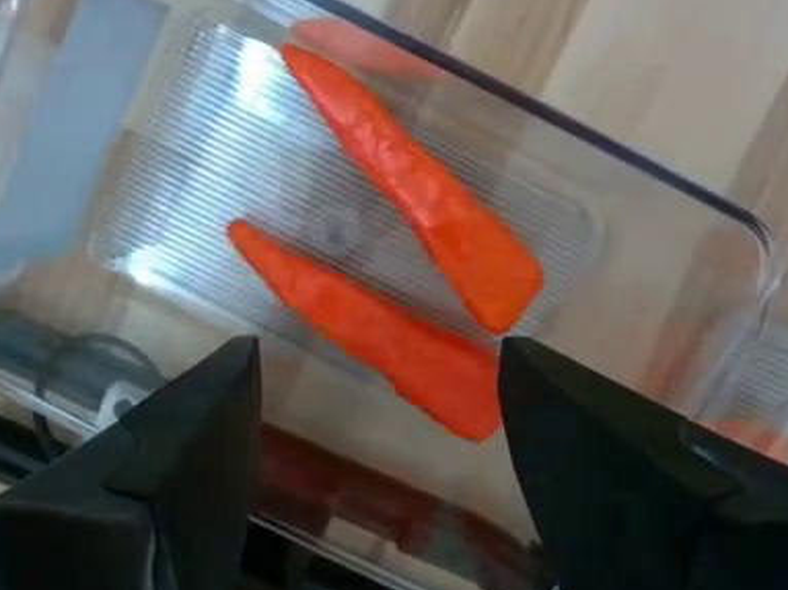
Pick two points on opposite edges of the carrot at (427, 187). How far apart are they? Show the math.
Real span ≈ 12.9 cm
Edge pixels: (330, 62), (523, 311)
Apparent span = √((523 - 330)² + (311 - 62)²) = 315 px
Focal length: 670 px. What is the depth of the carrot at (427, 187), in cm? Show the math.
Depth = focal length · real span / apparent span = 670 · 12.9 / 315 = 27.4 cm
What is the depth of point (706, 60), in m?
0.28
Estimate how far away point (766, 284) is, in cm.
29.2
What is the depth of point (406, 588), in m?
0.29
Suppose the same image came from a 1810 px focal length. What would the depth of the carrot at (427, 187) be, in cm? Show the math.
Depth = focal length · real span / apparent span = 1810 · 12.9 / 315 = 74.1 cm
